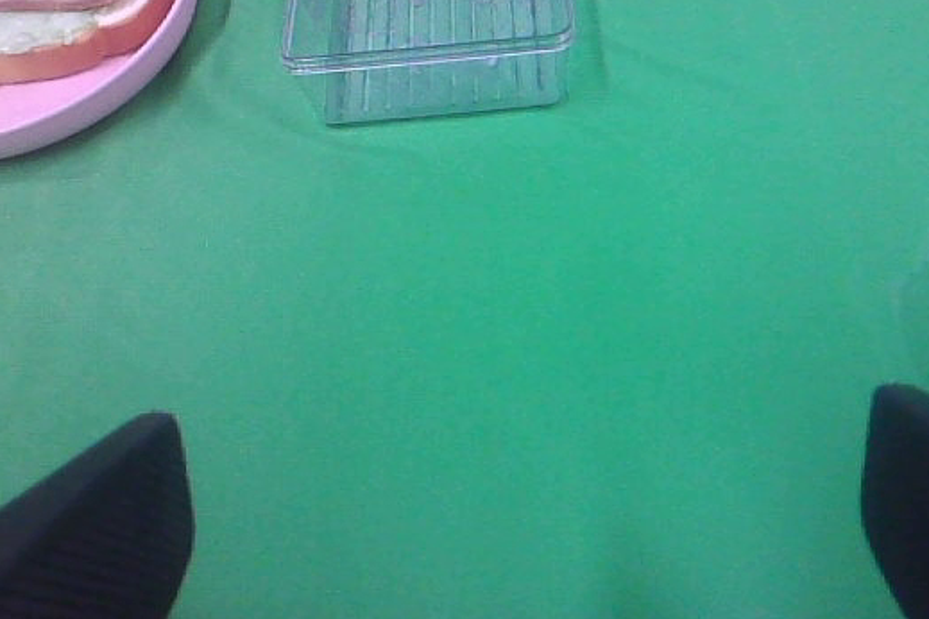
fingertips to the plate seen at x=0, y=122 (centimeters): 41.9
